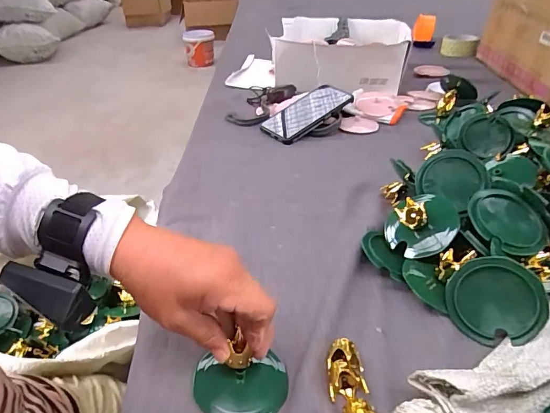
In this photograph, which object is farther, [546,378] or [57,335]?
[57,335]

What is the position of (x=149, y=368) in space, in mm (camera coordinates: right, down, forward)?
(-103, 133, 332)

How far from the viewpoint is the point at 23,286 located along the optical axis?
0.285 meters

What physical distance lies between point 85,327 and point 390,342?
0.490 m

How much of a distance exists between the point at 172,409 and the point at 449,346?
234mm

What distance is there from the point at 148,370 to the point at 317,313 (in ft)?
0.517

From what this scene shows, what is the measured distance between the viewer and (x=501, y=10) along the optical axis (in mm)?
986

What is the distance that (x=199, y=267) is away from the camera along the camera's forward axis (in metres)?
0.283

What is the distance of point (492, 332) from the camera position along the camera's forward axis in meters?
0.376

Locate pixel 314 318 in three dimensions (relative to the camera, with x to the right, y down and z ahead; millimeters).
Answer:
(35, 102, 385)

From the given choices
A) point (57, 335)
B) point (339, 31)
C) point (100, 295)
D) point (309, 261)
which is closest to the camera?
point (309, 261)

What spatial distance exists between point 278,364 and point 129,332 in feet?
0.845

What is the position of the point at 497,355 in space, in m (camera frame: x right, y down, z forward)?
(0.183, 0.123, 0.360)

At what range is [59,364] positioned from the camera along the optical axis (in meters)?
0.479

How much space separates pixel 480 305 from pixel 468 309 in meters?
0.010

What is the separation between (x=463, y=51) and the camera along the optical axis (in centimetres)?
114.0

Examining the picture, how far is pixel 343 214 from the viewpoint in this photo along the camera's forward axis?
0.515m

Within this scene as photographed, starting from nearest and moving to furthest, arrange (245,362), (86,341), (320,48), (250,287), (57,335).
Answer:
(250,287), (245,362), (86,341), (57,335), (320,48)

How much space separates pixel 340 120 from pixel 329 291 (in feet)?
1.311

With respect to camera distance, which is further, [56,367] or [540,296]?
[56,367]

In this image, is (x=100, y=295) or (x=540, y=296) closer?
(x=540, y=296)

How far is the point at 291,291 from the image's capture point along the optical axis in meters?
0.413

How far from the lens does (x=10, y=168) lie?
0.293 meters
